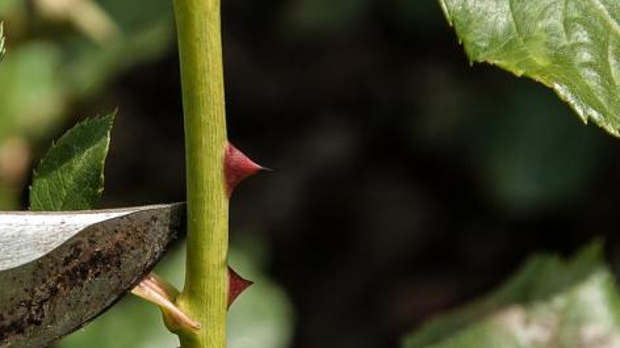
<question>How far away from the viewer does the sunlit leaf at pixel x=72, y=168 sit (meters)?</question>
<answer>0.315 meters.</answer>
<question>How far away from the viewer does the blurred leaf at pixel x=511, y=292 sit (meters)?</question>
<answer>0.434 meters.</answer>
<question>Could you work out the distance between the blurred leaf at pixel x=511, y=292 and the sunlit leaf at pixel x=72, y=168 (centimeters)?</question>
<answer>15.5 centimeters.</answer>
